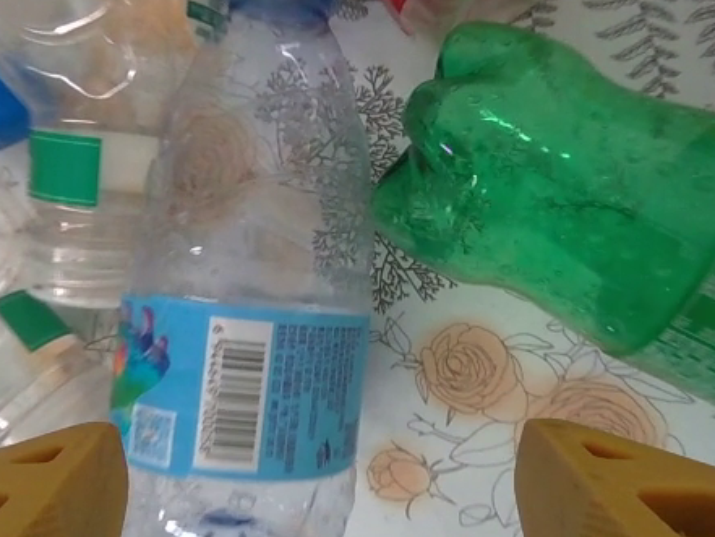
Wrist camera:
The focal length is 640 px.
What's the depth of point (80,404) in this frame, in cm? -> 17.5 cm
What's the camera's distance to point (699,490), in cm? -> 7.5 cm
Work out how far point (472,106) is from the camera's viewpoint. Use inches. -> 5.5 in
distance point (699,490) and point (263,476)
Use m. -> 0.089 m
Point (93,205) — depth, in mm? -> 167 mm
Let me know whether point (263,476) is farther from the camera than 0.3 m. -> No
